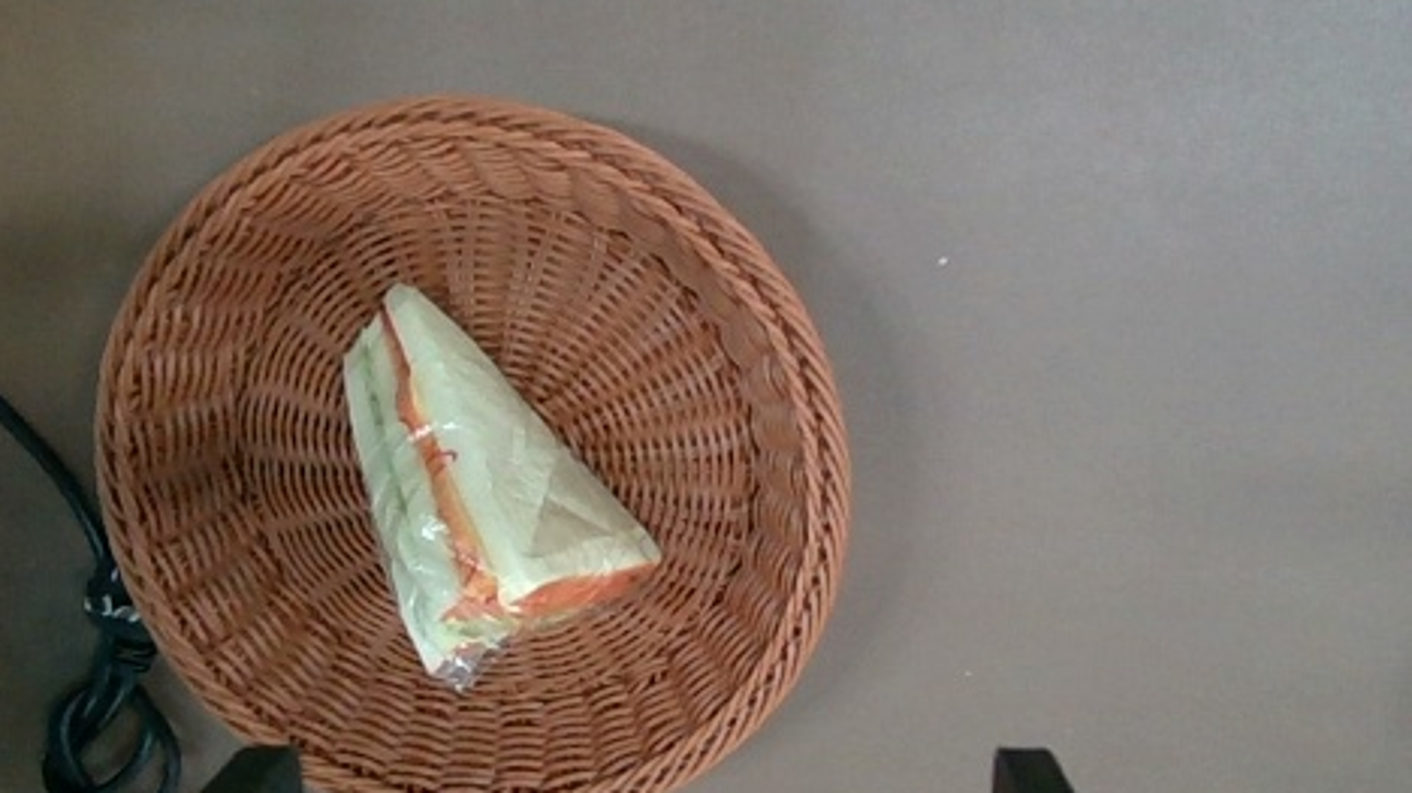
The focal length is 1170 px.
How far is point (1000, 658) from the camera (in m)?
0.509
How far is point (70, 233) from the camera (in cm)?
48.9
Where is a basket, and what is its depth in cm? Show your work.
Position in the image: (710, 649)
Endpoints: (98, 465), (846, 465)
Apparent size = 846 − 98 = 748 px
Actual size ≈ 28.9 cm
Depth = focal length × actual size ÷ apparent size = 1170 × 28.9 ÷ 748 = 45.2 cm
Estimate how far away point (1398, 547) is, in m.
0.487
